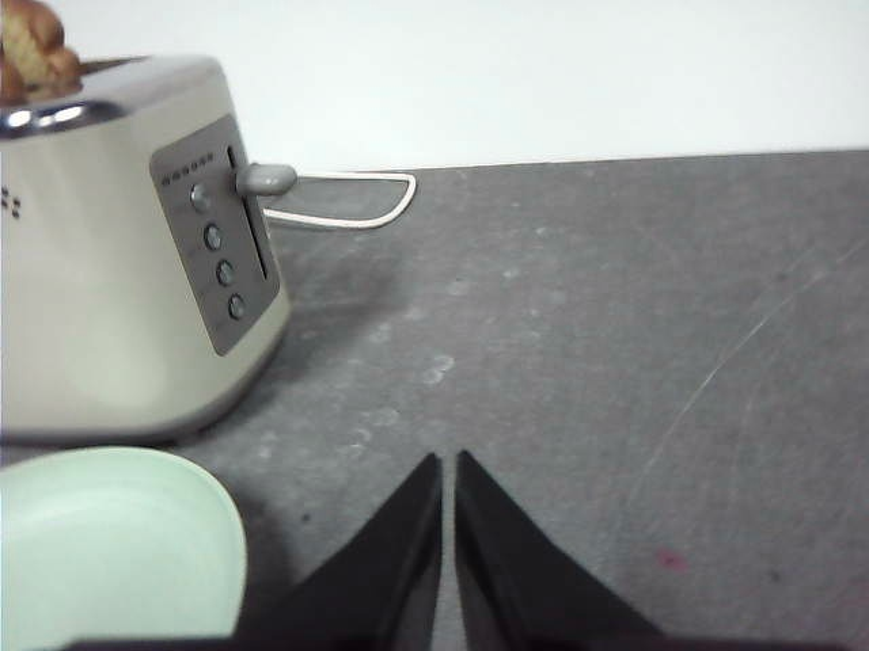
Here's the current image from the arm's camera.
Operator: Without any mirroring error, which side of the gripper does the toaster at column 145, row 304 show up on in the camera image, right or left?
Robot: left
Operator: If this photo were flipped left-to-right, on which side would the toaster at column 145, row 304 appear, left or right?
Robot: right
